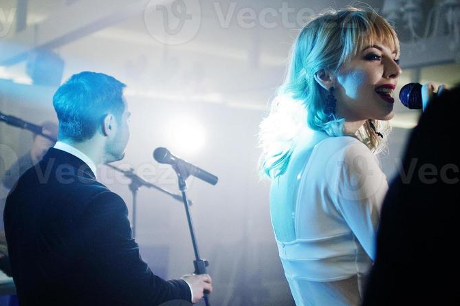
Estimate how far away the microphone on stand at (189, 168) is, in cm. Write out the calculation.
Edges: (153, 150), (215, 185)
True size ~ 32.3 cm
Size in pixels = sqrt((215 - 153)**2 + (185 - 150)**2) = 71 px
Focal length ~ 570 px
Distance = focal length * true size / size in pixels = 570 * 32.3 / 71 = 259.3 cm
